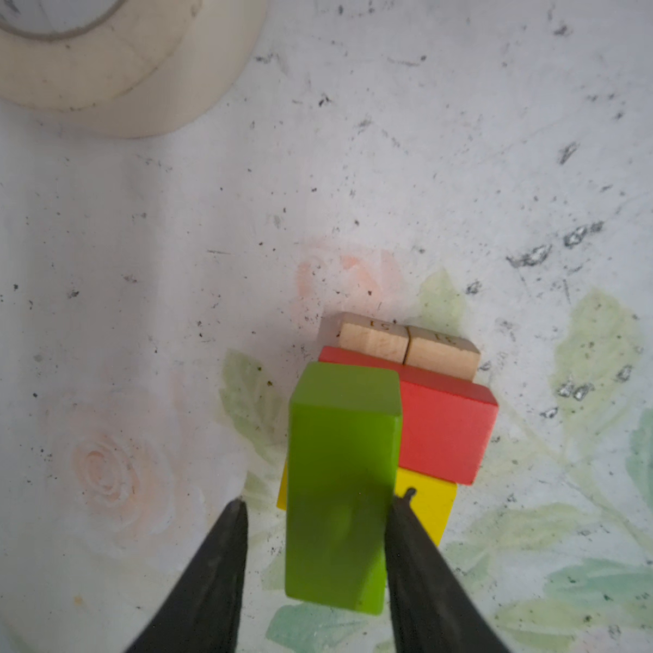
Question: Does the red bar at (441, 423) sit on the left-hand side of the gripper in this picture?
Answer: No.

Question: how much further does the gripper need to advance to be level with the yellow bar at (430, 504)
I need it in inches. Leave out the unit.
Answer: 1.0

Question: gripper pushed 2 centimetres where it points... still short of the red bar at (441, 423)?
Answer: Yes.

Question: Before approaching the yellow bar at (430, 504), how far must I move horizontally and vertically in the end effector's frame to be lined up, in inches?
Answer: right by 1.6 / down by 1.0

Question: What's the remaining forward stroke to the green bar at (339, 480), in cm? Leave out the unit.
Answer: 0.7

